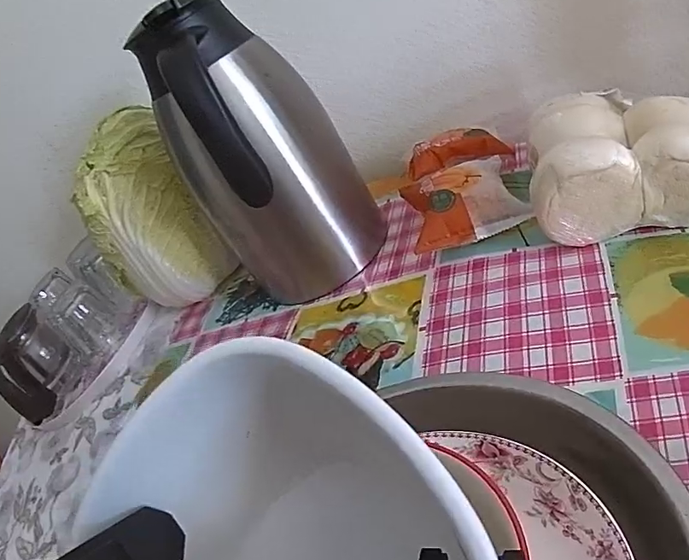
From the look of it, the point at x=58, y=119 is 599 mm from the camera.
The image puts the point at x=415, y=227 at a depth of 459 mm.
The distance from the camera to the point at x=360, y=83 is 525 mm.
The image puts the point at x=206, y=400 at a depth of 128 mm.
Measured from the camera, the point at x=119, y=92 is 567 mm away.
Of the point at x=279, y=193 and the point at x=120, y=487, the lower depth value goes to the point at x=120, y=487.
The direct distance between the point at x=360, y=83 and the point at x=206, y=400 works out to 463 mm.
